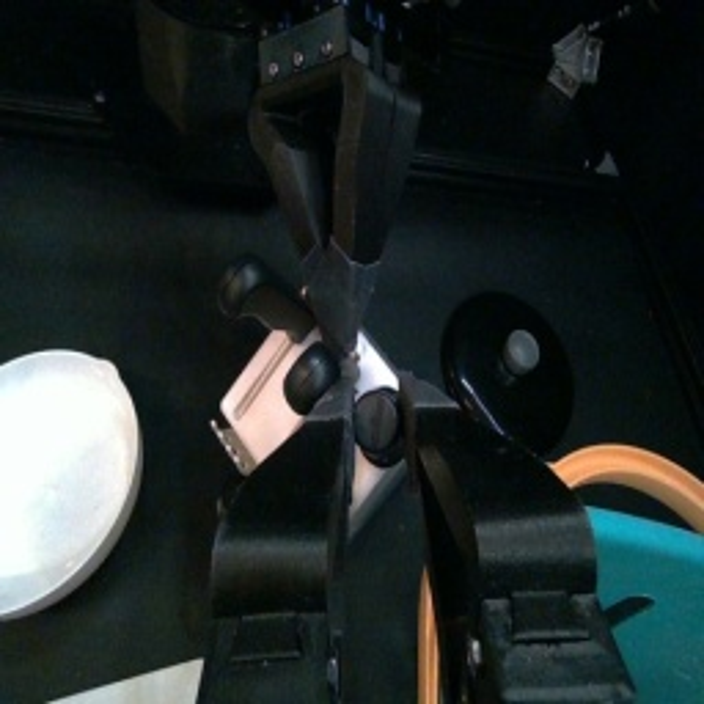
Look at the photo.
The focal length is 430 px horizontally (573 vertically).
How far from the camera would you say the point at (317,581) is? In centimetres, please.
7.2 centimetres
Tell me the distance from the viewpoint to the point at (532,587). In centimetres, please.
7.2 centimetres
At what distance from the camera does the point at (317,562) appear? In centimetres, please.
7.2 centimetres
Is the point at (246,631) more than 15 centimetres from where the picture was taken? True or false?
false
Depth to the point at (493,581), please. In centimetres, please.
7.2 centimetres
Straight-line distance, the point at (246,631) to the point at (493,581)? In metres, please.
0.042 metres
